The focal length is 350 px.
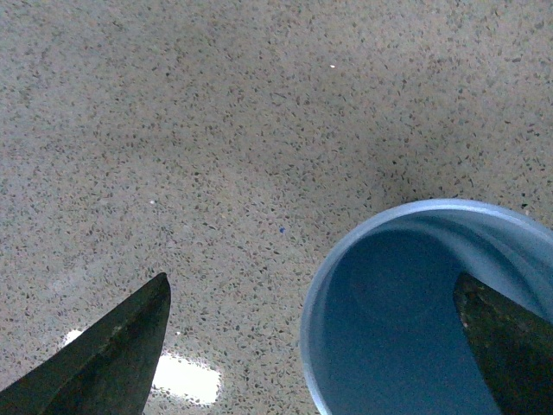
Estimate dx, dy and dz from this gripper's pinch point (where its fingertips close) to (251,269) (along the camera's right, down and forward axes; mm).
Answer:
(-24, 12, 102)

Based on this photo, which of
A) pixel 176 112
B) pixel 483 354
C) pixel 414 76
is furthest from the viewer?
pixel 176 112

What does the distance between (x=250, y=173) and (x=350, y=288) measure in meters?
0.09

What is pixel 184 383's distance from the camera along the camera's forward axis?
0.21 metres

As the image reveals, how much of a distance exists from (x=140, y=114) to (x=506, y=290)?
221 millimetres

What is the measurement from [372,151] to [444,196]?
46mm

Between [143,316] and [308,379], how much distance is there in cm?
4.5

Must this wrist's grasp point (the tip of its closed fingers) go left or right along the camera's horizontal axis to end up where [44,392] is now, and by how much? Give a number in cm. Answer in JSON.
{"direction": "left", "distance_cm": 4.9}

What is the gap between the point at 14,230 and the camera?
23.8cm

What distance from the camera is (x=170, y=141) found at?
219mm

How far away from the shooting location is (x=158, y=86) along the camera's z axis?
0.735 feet

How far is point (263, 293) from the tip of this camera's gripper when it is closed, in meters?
0.10

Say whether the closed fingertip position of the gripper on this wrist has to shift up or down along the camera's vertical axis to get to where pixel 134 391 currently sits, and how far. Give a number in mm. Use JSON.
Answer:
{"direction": "down", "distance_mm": 20}

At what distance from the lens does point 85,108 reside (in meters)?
0.23

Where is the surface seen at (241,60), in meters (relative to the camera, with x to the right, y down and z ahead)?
(-0.022, -0.095, 0.215)

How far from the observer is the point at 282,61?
0.21 m

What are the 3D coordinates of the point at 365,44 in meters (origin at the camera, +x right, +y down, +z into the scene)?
(0.052, -0.098, 0.201)

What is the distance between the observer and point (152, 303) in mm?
86

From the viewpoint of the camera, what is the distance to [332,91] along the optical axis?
202 mm

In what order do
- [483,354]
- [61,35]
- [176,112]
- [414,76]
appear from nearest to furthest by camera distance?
[483,354]
[414,76]
[176,112]
[61,35]

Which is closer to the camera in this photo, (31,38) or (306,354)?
(306,354)

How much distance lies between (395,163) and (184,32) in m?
0.16

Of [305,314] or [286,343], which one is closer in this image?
[305,314]

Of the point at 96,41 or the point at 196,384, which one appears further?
the point at 96,41

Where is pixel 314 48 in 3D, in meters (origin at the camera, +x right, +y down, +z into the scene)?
(0.023, -0.098, 0.206)

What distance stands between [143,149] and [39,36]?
12.2 centimetres

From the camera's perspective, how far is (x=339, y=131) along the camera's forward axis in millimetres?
199
